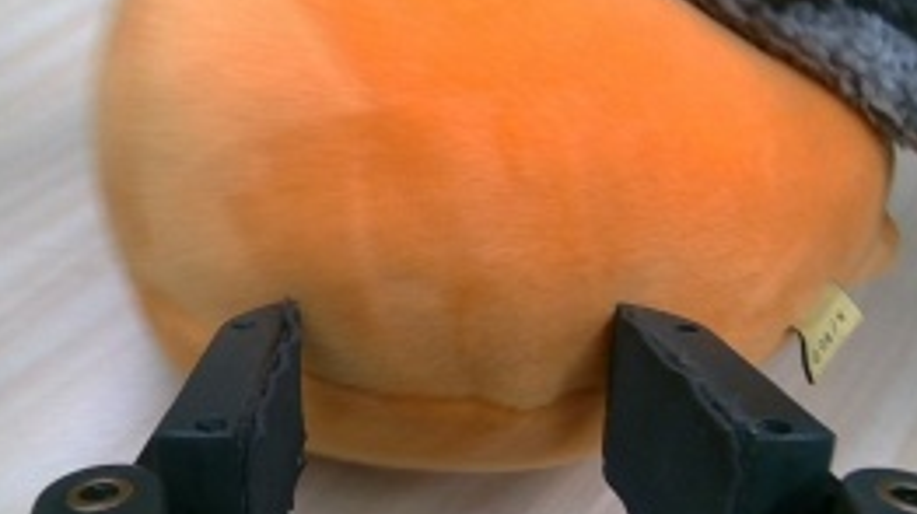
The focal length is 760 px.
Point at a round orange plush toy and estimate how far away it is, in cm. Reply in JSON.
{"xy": [446, 141], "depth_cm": 11.1}
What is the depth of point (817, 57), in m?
0.122
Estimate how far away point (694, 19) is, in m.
0.117
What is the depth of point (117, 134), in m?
0.103
